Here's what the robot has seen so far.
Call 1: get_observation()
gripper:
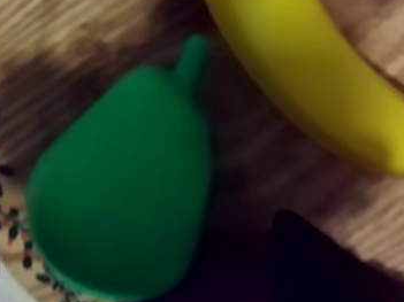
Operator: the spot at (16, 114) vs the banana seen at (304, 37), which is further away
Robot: spot at (16, 114)
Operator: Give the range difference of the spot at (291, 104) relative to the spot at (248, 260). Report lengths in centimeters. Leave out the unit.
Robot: -3.6
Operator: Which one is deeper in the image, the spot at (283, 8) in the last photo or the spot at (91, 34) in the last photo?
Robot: spot at (91, 34) in the last photo
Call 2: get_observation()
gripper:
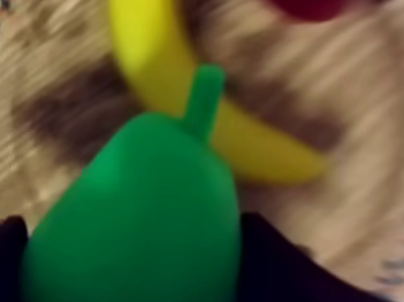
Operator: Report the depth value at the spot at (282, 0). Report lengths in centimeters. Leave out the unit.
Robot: 18.5
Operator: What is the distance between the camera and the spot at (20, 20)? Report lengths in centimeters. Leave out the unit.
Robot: 21.5
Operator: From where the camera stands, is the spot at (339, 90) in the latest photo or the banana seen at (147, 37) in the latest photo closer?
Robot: banana seen at (147, 37) in the latest photo
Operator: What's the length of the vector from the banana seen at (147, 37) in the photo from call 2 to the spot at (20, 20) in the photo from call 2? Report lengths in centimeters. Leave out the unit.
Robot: 8.0
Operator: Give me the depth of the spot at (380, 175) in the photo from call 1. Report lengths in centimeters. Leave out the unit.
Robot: 16.8
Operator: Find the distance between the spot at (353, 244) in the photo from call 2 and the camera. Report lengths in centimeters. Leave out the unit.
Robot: 23.3
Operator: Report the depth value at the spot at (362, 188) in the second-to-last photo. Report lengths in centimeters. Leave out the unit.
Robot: 17.0
